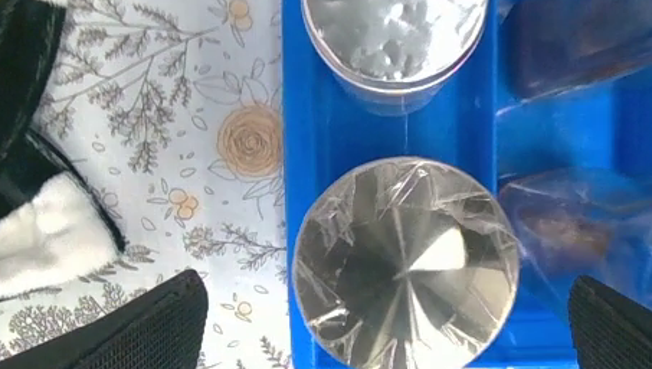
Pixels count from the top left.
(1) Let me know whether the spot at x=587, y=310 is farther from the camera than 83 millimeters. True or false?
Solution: True.
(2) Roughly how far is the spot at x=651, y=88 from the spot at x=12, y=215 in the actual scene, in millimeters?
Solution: 331 millimeters.
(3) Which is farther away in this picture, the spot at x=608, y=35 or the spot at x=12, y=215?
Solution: The spot at x=12, y=215.
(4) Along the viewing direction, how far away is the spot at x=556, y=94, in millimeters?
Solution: 274 millimeters.
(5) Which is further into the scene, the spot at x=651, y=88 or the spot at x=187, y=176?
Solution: The spot at x=187, y=176.
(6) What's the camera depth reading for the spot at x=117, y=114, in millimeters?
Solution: 351 millimeters.
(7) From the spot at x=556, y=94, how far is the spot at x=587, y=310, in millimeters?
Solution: 167 millimeters.
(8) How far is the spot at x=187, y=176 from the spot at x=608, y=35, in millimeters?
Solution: 233 millimeters.
